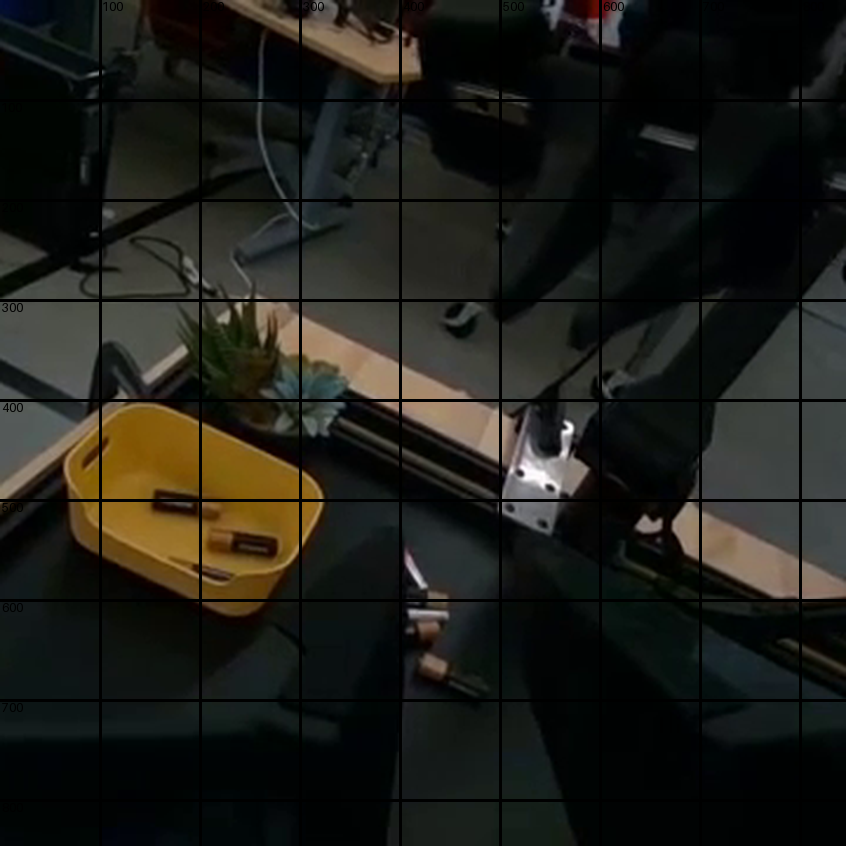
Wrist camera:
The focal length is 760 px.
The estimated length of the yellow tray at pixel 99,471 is 16cm.
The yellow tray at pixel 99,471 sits 51cm from the camera.
